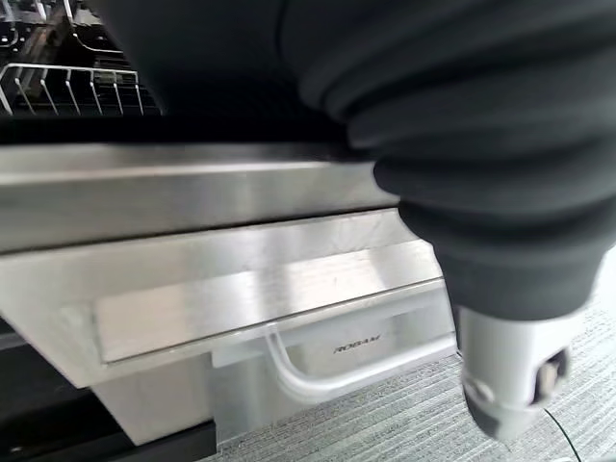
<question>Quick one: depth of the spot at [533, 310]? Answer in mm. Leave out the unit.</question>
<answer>73</answer>
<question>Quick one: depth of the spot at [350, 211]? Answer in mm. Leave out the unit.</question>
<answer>114</answer>
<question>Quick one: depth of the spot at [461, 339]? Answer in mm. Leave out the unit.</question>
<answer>87</answer>
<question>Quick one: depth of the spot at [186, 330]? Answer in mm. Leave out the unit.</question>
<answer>154</answer>
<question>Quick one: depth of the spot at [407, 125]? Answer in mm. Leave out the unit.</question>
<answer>61</answer>
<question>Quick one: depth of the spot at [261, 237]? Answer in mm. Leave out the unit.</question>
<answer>104</answer>
